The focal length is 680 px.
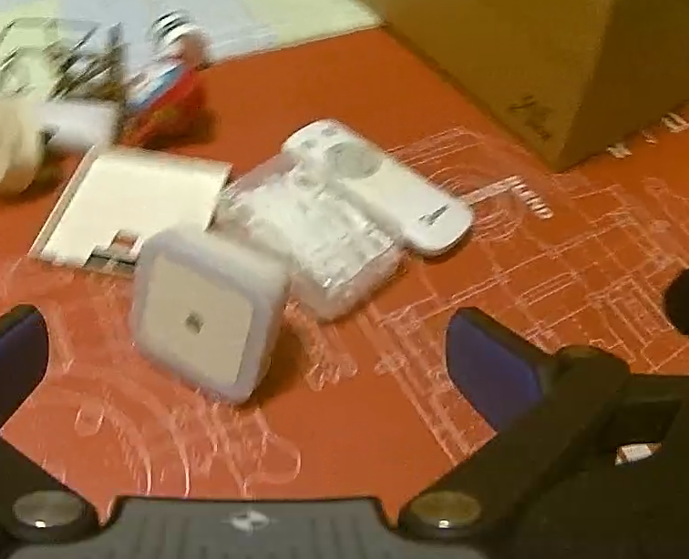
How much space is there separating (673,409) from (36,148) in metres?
0.34

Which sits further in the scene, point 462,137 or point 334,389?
point 462,137

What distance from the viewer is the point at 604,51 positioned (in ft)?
1.13

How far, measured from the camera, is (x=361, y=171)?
378 mm

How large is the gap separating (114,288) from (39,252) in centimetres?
4.7

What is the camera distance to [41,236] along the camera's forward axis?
1.099 ft

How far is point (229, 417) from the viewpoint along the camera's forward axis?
29.4 cm

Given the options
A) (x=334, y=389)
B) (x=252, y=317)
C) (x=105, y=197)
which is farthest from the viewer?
(x=105, y=197)

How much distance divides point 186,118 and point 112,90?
0.07m

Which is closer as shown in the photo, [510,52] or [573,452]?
[573,452]

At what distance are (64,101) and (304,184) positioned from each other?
0.554ft

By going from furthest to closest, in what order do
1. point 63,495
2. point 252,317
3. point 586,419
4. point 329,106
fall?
point 329,106
point 252,317
point 586,419
point 63,495

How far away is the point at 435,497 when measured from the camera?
69 mm

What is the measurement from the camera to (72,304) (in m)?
0.32

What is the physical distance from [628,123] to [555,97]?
8.0 cm

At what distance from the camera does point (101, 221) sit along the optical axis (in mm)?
354

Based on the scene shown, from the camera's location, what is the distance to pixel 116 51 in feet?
1.41

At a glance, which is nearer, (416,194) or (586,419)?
(586,419)

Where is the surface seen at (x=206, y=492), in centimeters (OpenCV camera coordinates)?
(-5.4, 9.0, 27.1)

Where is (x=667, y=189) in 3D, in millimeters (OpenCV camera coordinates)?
(215, -50, 414)

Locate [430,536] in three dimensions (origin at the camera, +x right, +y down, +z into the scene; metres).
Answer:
(0.009, 0.026, 0.065)

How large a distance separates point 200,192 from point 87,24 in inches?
8.30

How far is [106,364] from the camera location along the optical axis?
0.988ft
